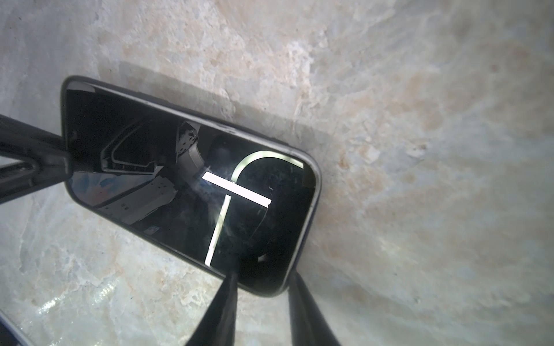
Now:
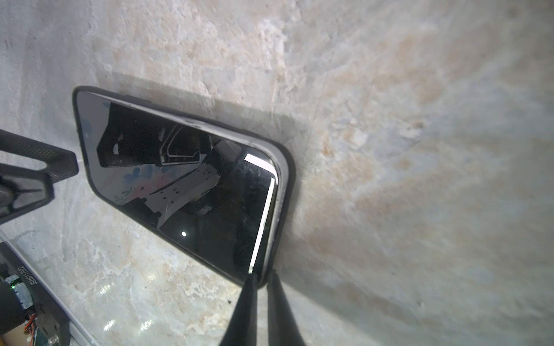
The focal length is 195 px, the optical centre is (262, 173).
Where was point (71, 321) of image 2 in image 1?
[19, 343]
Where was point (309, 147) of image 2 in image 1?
[327, 159]
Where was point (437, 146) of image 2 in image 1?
[436, 165]
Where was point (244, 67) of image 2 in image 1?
[269, 81]
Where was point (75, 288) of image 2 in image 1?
[32, 304]
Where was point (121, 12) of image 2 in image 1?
[138, 10]
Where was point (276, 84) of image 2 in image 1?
[300, 100]
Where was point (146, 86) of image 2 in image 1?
[159, 86]
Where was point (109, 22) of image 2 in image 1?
[122, 17]
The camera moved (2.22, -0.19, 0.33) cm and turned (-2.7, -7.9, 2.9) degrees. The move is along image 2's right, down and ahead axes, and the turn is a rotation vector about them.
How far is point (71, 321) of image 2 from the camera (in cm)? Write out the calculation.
Same point in image 1: (19, 343)
Lens distortion: small, but non-square pixels can throw off triangulation
Depth: about 25.4 cm
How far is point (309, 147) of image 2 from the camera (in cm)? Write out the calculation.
Same point in image 1: (327, 159)
Lens distortion: small
Corrected for the turn = (327, 159) rotated by (2.7, 7.9, -2.9) degrees = (358, 144)
Shift in x = 358 - 309 = 49 px
Pixels from centre = 358 - 262 = 96 px
Depth = (focal length * move right - pixels from centre * move ahead) / shift = (195 * 2.22 - 96 * 0.33) / 49 = (432.9 - 31.68) / 49 = 401.22 / 49 = 8.2 cm
